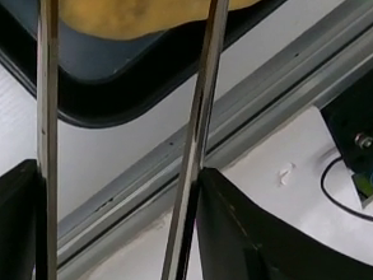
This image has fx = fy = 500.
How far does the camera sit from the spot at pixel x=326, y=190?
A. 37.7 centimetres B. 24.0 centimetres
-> A
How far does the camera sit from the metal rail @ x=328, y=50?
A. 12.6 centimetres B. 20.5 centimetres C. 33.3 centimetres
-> C
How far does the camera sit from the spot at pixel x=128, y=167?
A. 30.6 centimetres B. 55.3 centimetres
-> A
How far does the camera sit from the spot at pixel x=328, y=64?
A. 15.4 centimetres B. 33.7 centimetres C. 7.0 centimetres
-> B
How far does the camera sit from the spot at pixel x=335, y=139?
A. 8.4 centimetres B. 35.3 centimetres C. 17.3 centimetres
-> B
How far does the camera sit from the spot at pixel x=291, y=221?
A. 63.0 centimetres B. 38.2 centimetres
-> B
